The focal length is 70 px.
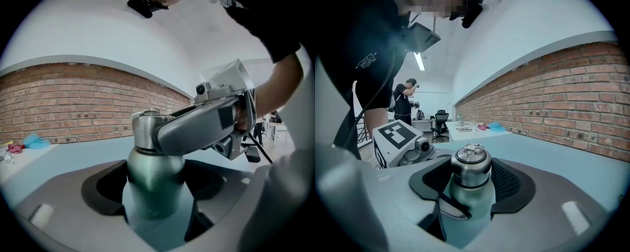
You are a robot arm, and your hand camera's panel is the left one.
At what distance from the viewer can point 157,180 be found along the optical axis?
77 millimetres

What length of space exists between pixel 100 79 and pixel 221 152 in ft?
2.702

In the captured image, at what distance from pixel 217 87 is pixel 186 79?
1.464 metres

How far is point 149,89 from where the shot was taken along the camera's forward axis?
829 mm

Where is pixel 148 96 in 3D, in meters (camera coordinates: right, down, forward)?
(-0.096, -0.348, 0.823)

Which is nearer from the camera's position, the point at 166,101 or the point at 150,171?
the point at 150,171

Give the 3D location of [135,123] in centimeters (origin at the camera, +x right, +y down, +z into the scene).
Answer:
(-2.7, -0.4, 8.9)

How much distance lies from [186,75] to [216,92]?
154.4 centimetres

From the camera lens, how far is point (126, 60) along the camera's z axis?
0.494 m

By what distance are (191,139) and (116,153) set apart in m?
0.345

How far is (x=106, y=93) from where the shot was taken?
0.527m

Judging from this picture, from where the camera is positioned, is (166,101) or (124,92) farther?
(166,101)

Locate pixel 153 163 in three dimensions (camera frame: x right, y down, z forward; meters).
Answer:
(-0.004, 0.042, 0.080)

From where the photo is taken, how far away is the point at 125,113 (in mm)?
652

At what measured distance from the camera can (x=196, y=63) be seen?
138.1 centimetres

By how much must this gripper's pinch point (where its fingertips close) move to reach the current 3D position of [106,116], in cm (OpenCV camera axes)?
(-42.5, -13.8, 42.7)

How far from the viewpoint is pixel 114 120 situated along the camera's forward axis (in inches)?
23.04

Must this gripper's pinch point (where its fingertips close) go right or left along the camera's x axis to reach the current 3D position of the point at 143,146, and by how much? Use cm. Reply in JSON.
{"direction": "left", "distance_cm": 2.5}

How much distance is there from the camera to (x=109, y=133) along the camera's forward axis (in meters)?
0.561

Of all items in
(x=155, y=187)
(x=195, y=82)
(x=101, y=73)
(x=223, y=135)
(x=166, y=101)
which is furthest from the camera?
(x=195, y=82)

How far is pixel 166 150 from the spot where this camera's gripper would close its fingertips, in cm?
7.0

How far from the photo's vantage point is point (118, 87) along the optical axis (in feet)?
1.939

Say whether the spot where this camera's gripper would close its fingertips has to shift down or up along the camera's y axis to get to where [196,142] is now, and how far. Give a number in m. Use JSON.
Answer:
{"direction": "up", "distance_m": 0.042}

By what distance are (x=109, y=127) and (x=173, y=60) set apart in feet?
4.329

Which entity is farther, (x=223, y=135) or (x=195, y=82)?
(x=195, y=82)

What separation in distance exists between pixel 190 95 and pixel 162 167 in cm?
153.6

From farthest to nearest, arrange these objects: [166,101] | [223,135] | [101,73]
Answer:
[166,101] → [101,73] → [223,135]
